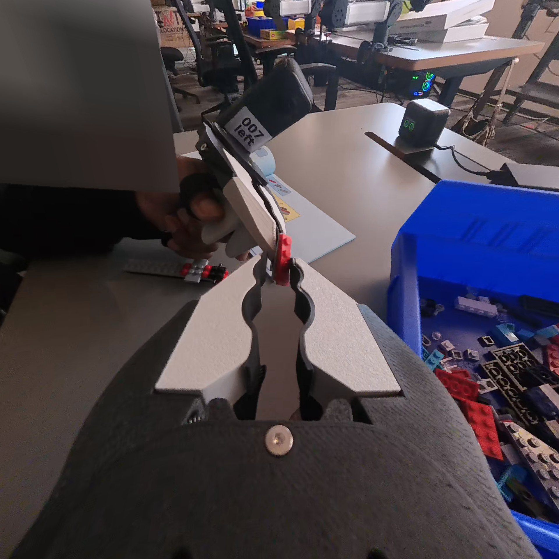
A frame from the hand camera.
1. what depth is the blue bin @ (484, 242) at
I'd say 21.4 cm.
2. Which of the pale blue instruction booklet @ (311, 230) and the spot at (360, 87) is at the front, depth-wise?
Looks like the pale blue instruction booklet @ (311, 230).
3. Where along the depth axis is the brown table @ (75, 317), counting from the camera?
Roughly 23.7 cm.
